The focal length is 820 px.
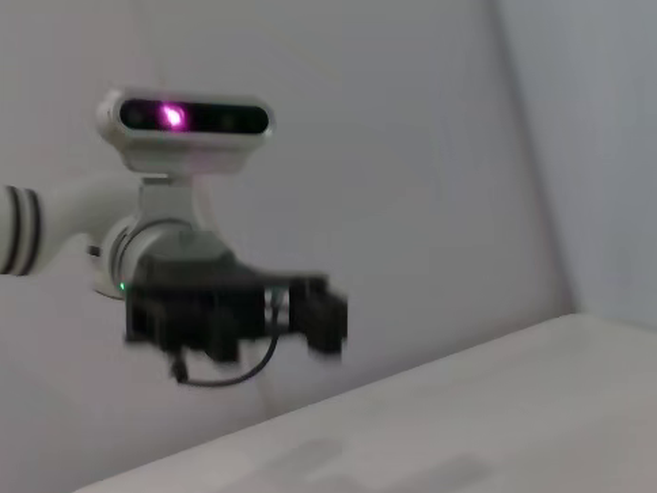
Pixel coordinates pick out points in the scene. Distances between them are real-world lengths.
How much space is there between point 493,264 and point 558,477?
0.403 m

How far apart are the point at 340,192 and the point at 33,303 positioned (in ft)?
1.074

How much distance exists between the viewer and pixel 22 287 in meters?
0.805

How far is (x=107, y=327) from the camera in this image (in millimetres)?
829

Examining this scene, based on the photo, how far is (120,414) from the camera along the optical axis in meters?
0.839

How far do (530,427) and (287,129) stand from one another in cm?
39.9

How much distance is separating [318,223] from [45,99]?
29.5 cm

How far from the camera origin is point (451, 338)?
3.028 ft

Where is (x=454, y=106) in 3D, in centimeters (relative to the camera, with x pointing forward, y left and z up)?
(91.4, -14.0, 15.6)

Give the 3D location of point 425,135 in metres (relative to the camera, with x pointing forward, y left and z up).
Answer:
(0.906, -0.107, 0.123)

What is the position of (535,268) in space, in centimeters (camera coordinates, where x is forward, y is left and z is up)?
(94.7, -24.0, -2.5)

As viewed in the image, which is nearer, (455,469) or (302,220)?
(455,469)

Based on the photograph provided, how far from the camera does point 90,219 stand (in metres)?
0.582

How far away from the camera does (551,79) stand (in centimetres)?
89.5

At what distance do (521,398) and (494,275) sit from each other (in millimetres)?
244

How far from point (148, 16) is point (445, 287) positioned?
42.3 centimetres

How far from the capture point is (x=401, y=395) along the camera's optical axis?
0.790m

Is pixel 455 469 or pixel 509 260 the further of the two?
pixel 509 260

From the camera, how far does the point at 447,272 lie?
0.919 m

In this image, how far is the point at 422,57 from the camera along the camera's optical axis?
90.2 centimetres

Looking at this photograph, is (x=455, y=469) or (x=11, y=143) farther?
(x=11, y=143)
